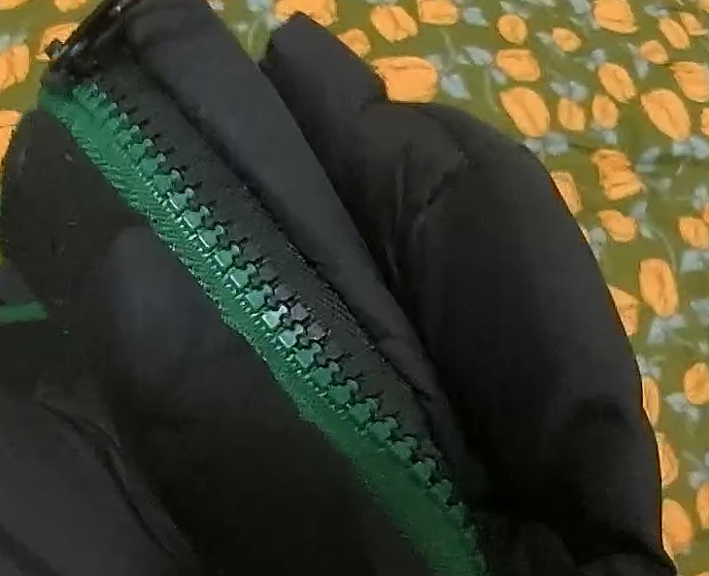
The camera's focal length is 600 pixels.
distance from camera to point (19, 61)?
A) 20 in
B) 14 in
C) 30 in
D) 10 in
B
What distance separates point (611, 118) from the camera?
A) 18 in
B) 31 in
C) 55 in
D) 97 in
A
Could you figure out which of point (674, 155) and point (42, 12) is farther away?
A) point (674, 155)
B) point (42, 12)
A
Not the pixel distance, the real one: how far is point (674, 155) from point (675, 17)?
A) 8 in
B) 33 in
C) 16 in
A
